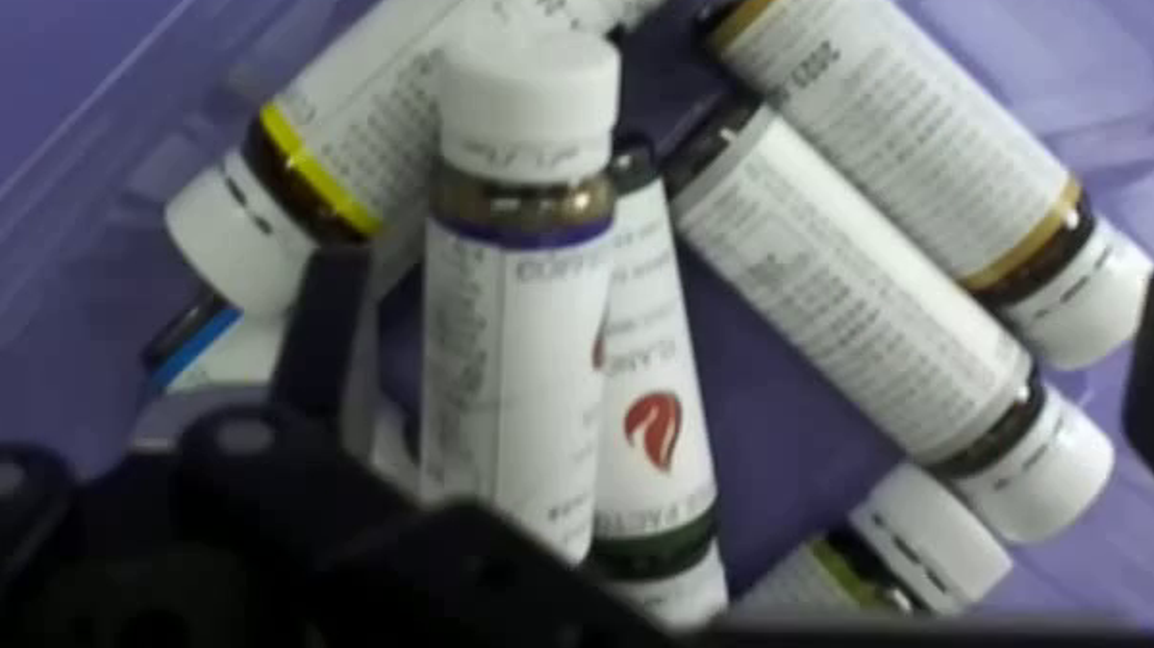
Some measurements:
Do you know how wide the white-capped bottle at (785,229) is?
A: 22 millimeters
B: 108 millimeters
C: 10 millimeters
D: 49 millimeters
A
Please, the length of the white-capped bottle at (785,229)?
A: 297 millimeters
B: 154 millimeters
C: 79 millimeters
C
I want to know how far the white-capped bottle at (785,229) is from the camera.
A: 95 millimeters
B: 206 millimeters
B
